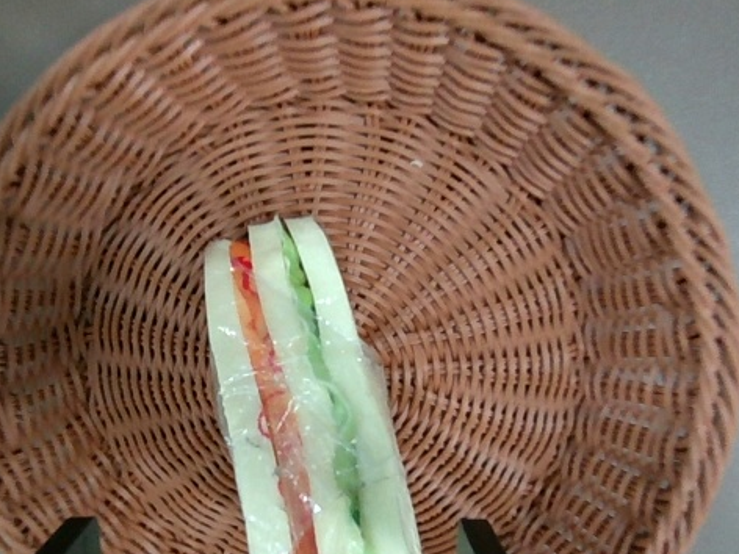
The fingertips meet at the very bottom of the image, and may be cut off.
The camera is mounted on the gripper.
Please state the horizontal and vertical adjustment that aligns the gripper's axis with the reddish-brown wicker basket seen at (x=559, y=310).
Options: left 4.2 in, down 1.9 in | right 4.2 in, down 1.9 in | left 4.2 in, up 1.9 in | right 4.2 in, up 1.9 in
right 4.2 in, up 1.9 in
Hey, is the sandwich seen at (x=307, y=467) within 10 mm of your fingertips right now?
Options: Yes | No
No
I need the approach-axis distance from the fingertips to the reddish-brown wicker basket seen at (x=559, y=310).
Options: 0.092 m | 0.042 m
0.092 m
